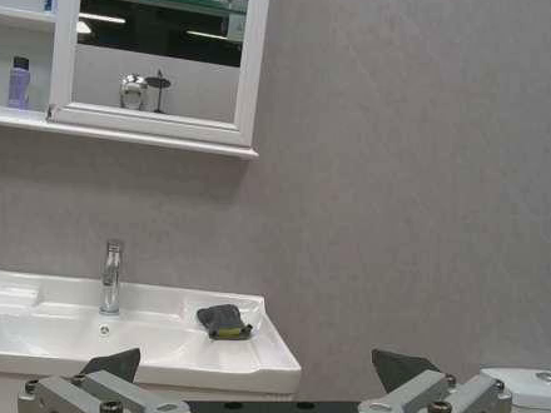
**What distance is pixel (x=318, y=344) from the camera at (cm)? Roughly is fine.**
~130 centimetres

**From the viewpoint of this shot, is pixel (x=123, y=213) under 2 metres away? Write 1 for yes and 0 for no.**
1

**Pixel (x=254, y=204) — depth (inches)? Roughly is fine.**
~49 inches

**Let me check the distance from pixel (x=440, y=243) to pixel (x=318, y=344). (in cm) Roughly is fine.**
~42 centimetres

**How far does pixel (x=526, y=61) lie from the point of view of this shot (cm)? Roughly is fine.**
~135 centimetres

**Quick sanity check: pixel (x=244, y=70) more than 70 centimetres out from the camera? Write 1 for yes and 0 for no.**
1

